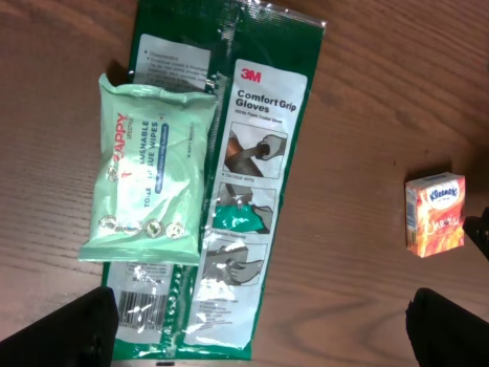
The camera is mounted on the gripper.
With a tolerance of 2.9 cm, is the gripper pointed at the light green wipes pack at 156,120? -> No
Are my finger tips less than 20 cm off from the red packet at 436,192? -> No
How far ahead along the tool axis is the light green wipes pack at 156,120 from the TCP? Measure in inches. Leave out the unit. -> 5.9
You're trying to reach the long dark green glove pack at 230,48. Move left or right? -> left
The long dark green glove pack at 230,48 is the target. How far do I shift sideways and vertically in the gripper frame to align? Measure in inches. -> 0.9 left, 2.1 up
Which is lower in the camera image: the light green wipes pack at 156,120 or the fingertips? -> The fingertips
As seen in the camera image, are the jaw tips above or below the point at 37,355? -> Above
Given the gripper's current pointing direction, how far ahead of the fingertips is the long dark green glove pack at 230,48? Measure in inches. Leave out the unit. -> 7.8
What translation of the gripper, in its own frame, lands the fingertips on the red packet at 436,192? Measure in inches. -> 6.6 right, 3.0 down, 8.7 forward
